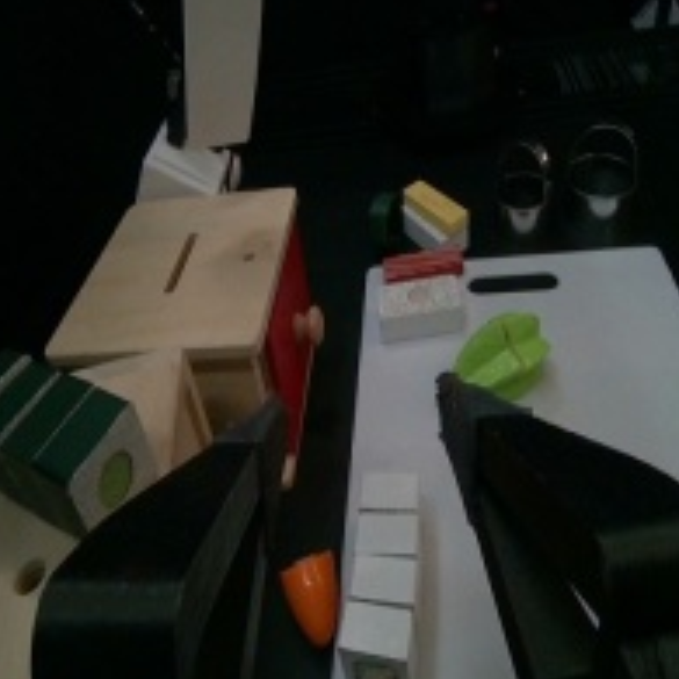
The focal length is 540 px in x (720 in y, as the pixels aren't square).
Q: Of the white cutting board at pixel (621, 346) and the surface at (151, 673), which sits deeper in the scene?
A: The white cutting board at pixel (621, 346)
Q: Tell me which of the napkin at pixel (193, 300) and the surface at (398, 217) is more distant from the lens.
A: I can't find the napkin in this picture.
